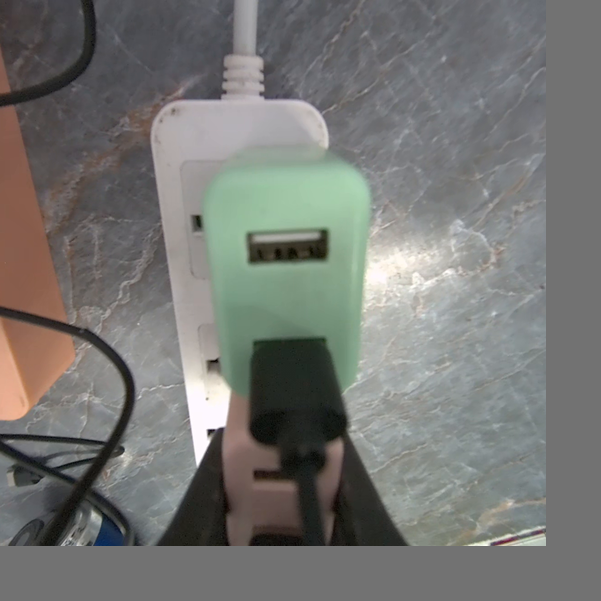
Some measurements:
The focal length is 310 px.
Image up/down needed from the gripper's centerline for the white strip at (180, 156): up
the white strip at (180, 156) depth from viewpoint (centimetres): 8
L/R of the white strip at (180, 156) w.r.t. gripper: left
